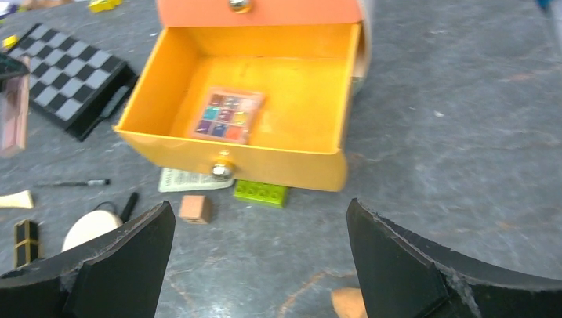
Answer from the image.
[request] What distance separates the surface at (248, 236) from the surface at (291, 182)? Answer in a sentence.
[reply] The Euclidean distance from the surface at (248, 236) to the surface at (291, 182) measures 12.9 centimeters.
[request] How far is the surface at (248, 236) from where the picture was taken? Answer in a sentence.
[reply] The surface at (248, 236) appears at a camera distance of 42.5 centimeters.
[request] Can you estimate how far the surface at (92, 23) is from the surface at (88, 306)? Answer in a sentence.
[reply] A string stretched from the surface at (88, 306) to the surface at (92, 23) would measure 81.8 centimeters.
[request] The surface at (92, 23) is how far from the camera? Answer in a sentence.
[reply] The surface at (92, 23) has a depth from the camera of 72.6 centimeters.
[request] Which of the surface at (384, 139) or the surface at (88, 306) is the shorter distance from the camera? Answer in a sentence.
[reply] Comparing the surface at (384, 139) with the surface at (88, 306), the nearer to the camera is the surface at (88, 306).
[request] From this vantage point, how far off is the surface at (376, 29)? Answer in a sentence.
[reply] The camera sees the surface at (376, 29) at a depth of 54.8 centimeters.
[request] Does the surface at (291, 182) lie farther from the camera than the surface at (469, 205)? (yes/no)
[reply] No.
